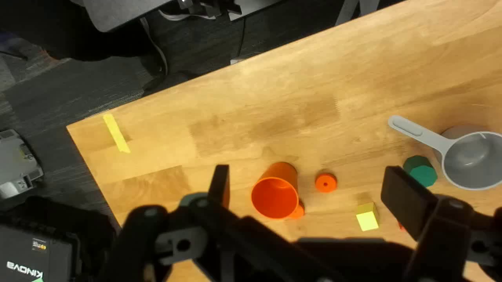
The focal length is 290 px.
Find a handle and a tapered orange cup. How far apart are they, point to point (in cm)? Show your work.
Handle: pixel (400, 123), depth: about 39.7 cm
Tapered orange cup: pixel (274, 193), depth: about 51.8 cm
Difference across the image: about 20.1 cm
Depth difference = 51.8 - 39.7 = 12.1 cm
Straight-line distance = sqrt(difference across the image^2 + depth difference^2) = sqrt(20.1^2 + 12.1^2) = 23.5 cm
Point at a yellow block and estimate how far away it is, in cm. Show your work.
Location: (366, 214)
Opposite edges: (364, 204), (370, 229)
Apparent span = sqrt((370 - 364)^2 + (229 - 204)^2) = 26 px
Physical span: about 4.2 cm
Distance = focal length * physical span / apparent span = 290 * 4.2 / 26 = 46.8 cm
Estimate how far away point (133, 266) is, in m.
0.082
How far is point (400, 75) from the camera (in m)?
0.424
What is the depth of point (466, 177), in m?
0.421
